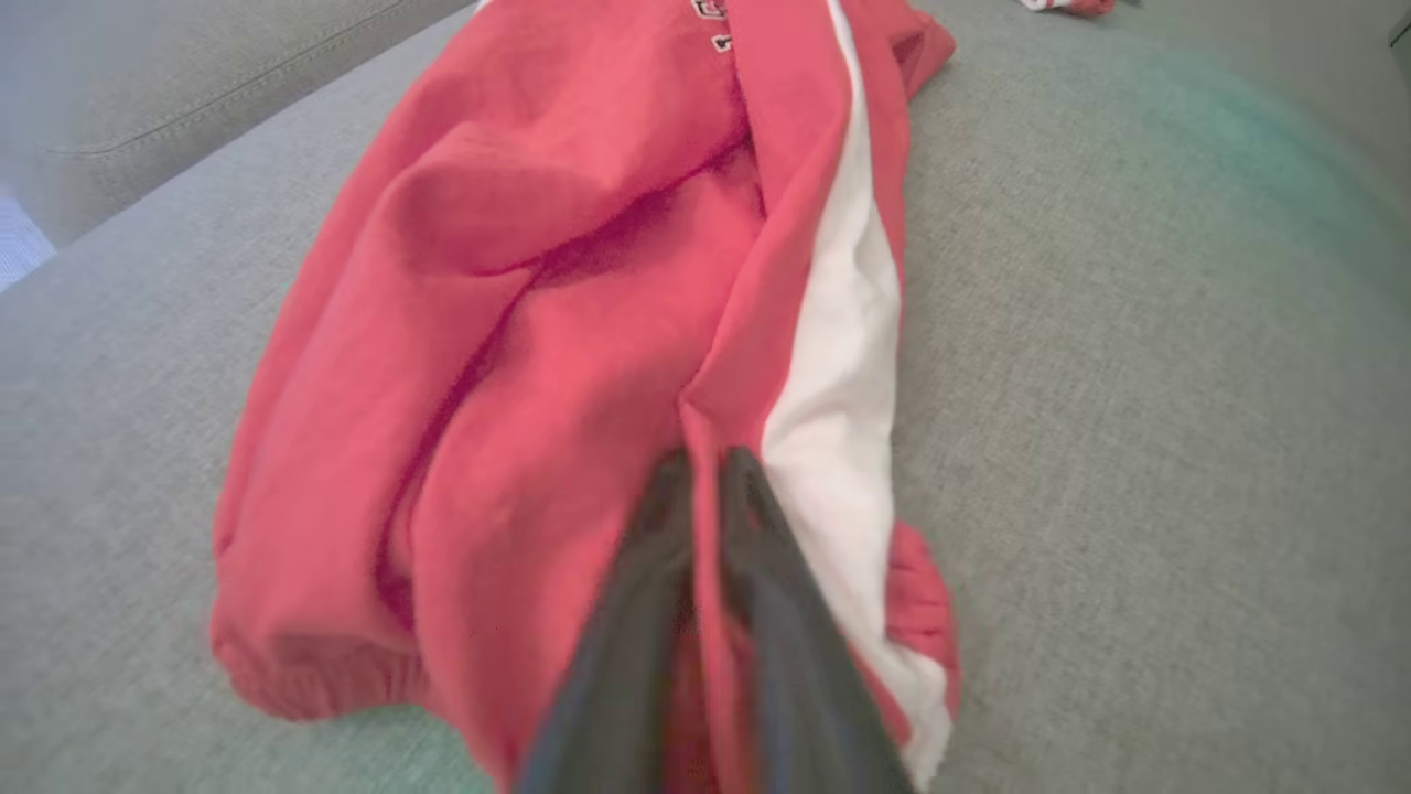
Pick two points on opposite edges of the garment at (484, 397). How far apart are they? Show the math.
Physical span ≈ 13.2 cm
Endpoints: (248, 397), (893, 397)
Span in pixels = 893 - 248 = 645 px
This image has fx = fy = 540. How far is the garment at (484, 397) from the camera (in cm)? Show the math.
Distance from the camera = focal length × physical span / span in pixels = 540 × 13.2 / 645 = 11.1 cm
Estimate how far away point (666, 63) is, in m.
0.135
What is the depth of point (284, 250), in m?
0.164
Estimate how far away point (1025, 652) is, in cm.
10.8
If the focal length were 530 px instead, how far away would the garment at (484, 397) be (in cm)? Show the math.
Distance from the camera = focal length × physical span / span in pixels = 530 × 13.2 / 645 = 10.8 cm
